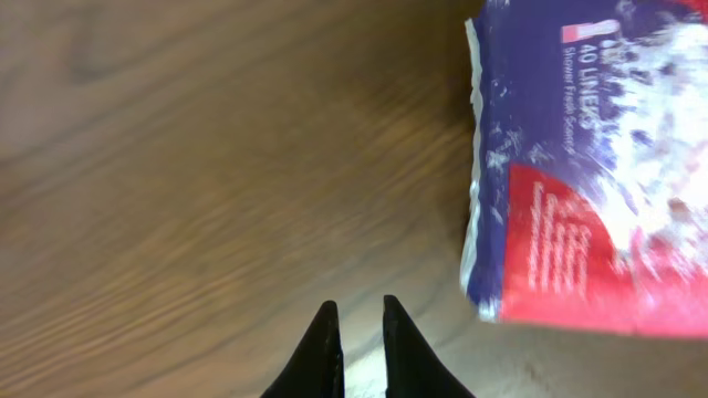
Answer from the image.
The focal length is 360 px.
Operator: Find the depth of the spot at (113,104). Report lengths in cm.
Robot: 24.2 centimetres
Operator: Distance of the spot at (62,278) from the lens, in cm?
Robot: 26.1 centimetres
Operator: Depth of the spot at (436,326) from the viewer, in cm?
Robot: 20.1 centimetres
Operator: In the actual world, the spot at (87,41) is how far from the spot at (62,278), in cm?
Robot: 17.0 centimetres
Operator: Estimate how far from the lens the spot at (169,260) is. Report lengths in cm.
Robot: 23.9 centimetres
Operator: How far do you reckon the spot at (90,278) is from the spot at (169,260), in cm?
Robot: 7.0 centimetres
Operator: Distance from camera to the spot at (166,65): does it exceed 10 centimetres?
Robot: yes
